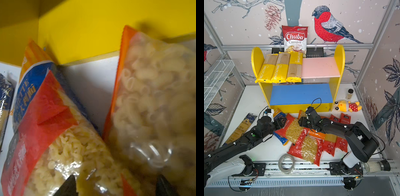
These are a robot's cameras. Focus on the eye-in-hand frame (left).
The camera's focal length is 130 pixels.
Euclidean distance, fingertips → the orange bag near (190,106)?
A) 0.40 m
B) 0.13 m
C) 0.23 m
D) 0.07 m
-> D
